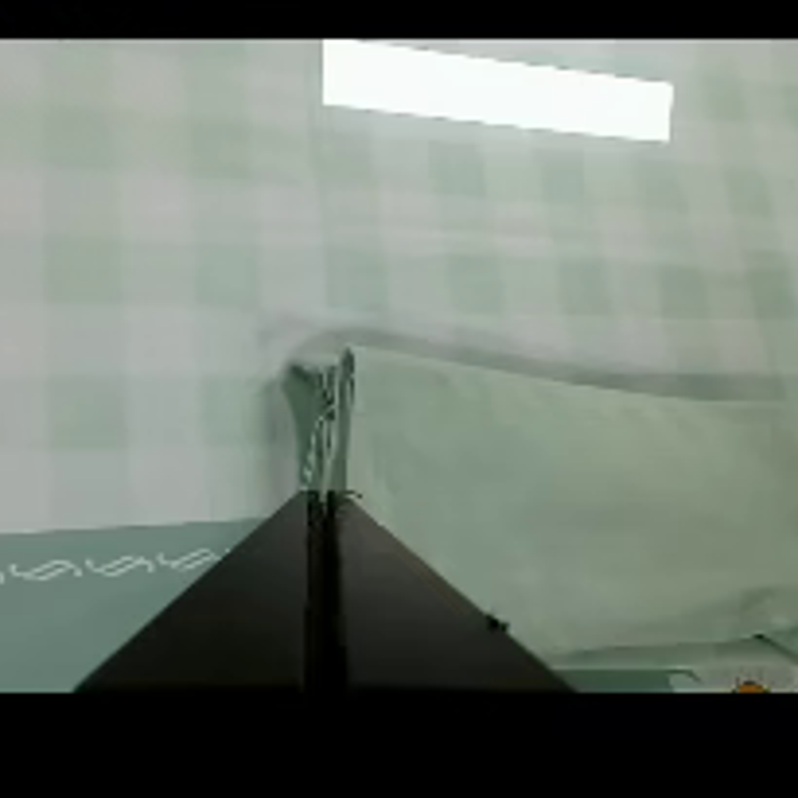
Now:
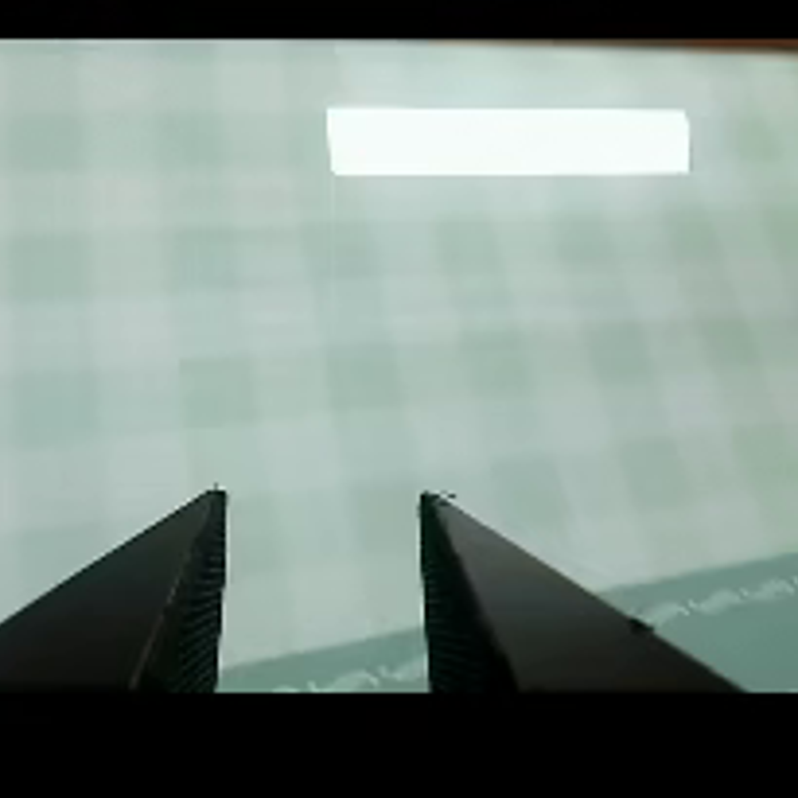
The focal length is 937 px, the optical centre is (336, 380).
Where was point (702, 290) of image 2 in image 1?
[665, 245]
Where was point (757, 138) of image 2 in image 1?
[733, 112]
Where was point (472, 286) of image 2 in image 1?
[458, 216]
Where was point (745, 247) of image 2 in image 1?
[709, 211]
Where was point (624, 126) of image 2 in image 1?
[613, 87]
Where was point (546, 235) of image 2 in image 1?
[530, 178]
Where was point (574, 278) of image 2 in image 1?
[550, 220]
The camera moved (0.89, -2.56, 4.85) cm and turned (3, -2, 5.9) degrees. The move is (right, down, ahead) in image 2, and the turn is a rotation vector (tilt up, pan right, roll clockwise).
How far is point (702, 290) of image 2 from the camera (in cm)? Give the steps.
Match in image 1: (665, 245)
Lens distortion: small
Corrected for the turn = (665, 245) rotated by (-3, 2, -5.9) degrees = (686, 258)
Parallax in y = 258 − 290 = -32 px
Pixels from centre = 258 − 380 = -122 px
Depth = (focal length × move down − pixels from centre × move ahead) ÷ parallax = (937 × (-2.56) − (-122) × 4.85) ÷ (-32) = (-2398.72 − (-591.7)) ÷ (-32) = -1807.02 ÷ (-32) = 56.5 cm
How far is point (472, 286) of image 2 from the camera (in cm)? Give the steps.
Match in image 1: (458, 216)
Lens distortion: small
Corrected for the turn = (458, 216) rotated by (-3, 2, -5.9) degrees = (475, 252)
Parallax in y = 252 − 286 = -34 px
Pixels from centre = 252 − 380 = -128 px
Depth = (focal length × move down − pixels from centre × move ahead) ÷ parallax = (937 × (-2.56) − (-128) × 4.85) ÷ (-34) = (-2398.72 − (-620.8)) ÷ (-34) = -1777.92 ÷ (-34) = 52.3 cm
